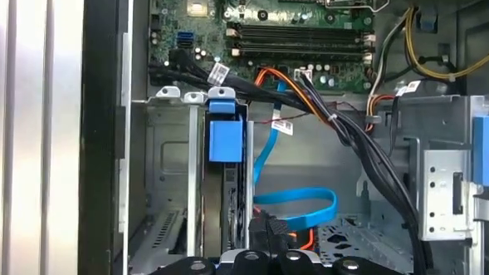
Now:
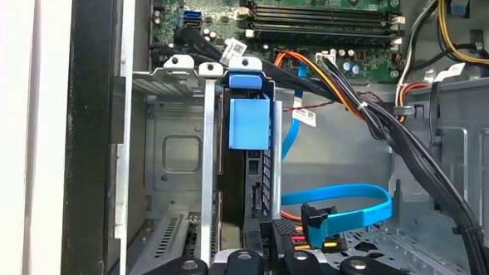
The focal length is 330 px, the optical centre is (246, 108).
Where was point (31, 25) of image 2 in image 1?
[44, 44]
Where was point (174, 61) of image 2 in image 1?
[164, 92]
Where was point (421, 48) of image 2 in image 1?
[392, 61]
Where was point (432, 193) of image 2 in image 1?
[385, 195]
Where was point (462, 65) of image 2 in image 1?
[418, 82]
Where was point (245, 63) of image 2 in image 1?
[221, 92]
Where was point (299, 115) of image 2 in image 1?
[277, 126]
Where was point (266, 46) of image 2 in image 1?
[250, 63]
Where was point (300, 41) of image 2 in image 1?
[281, 57]
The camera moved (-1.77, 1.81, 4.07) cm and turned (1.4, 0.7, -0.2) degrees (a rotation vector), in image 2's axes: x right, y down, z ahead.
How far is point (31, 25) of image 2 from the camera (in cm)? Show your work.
Match in image 1: (44, 44)
Lens distortion: small
Corrected for the turn = (44, 44) rotated by (-1.4, -0.7, 0.2) degrees = (40, 51)
Shift in y = 51 - 25 = 26 px
Pixels from centre = 51 - 108 = -57 px
Depth = (focal length * move down - pixels from centre * move ahead) / shift = (330 * 1.81 - (-57) * 4.07) / 26 = (597.3 - (-231.99)) / 26 = 829.29 / 26 = 31.9 cm
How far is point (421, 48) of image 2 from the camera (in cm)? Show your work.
Match in image 1: (392, 61)
Lens distortion: small
Corrected for the turn = (392, 61) rotated by (-1.4, -0.7, 0.2) degrees = (387, 70)
Shift in x = 387 - 421 = -34 px
Pixels from centre = 387 - 246 = 141 px
Depth = (focal length * move right - pixels from centre * move ahead) / shift = (330 * (-1.77) - 141 * 4.07) / (-34) = (-584.1 - 573.87) / (-34) = -1157.97 / (-34) = 34.1 cm
